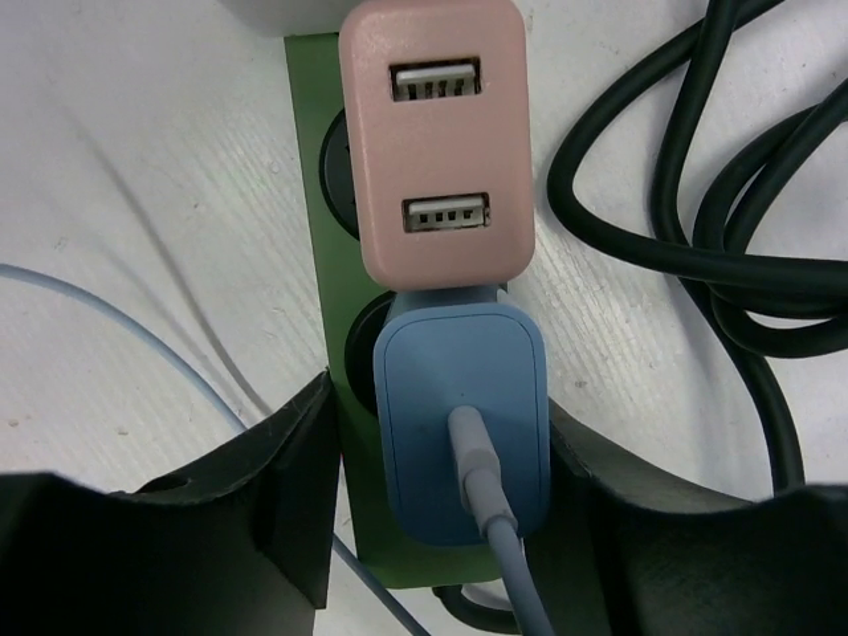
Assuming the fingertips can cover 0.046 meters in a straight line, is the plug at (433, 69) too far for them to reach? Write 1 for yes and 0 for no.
1
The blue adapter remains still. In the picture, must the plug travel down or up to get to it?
down
